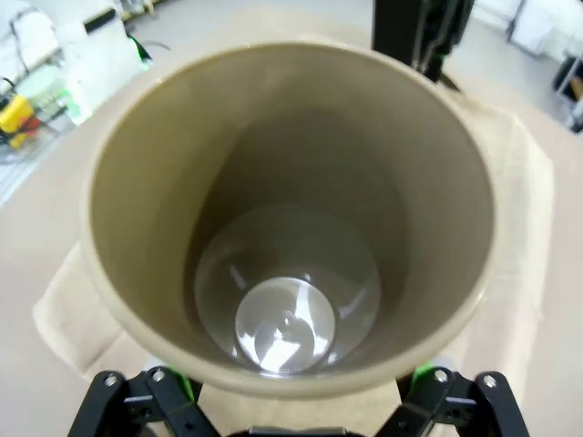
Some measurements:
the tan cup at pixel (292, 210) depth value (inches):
5.4
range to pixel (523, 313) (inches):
8.3
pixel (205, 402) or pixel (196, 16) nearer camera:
pixel (205, 402)
